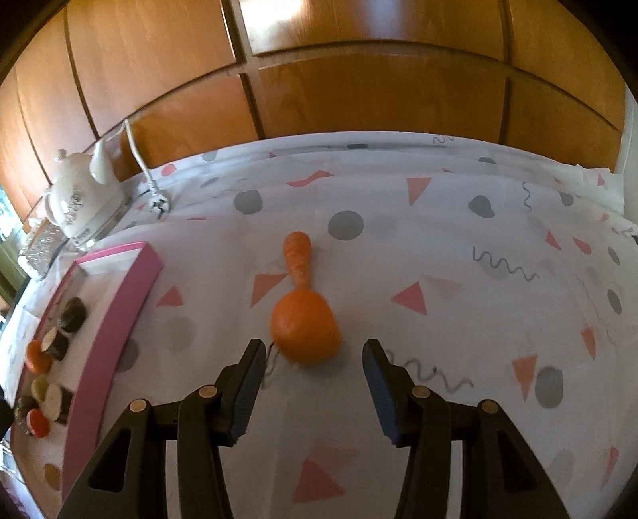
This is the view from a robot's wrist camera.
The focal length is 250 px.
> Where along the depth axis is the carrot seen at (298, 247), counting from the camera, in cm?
17.9 centimetres
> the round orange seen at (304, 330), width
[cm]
3.3 centimetres
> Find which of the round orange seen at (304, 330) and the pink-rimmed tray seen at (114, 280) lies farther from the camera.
the pink-rimmed tray
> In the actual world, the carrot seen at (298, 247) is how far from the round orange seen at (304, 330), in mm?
78 millimetres
